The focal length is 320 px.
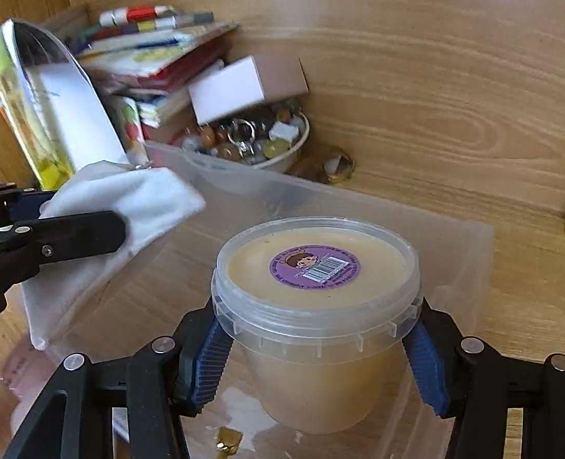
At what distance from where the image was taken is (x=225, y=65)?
0.274 m

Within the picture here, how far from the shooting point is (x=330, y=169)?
0.287m

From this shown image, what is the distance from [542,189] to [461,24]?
168 mm

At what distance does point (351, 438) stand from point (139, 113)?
0.273 m

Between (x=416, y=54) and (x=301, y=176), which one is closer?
(x=416, y=54)

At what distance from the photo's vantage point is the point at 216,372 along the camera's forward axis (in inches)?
3.32

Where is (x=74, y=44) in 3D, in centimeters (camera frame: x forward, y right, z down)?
(27.7, -26.1, -21.3)

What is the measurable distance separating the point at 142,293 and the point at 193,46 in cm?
19.3

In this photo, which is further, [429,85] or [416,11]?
[429,85]

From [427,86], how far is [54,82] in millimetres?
342

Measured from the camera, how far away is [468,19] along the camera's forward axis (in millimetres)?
162

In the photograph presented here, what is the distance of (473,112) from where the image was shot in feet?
0.694

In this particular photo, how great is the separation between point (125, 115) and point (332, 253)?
0.224m

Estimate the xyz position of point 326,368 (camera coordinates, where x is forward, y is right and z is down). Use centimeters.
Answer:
(7.6, 1.0, 3.6)

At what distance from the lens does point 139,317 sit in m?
0.217

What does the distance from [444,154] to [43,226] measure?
28.9 centimetres

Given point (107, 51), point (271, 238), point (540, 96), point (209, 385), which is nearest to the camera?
point (209, 385)

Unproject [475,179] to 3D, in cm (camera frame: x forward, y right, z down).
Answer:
(25.2, 17.7, -4.3)

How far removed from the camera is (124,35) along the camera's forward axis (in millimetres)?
235

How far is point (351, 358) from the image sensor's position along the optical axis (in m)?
0.074

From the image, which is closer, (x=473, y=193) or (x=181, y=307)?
(x=181, y=307)

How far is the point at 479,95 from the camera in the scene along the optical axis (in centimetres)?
19.9

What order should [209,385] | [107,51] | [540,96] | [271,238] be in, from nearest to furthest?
[209,385]
[271,238]
[540,96]
[107,51]
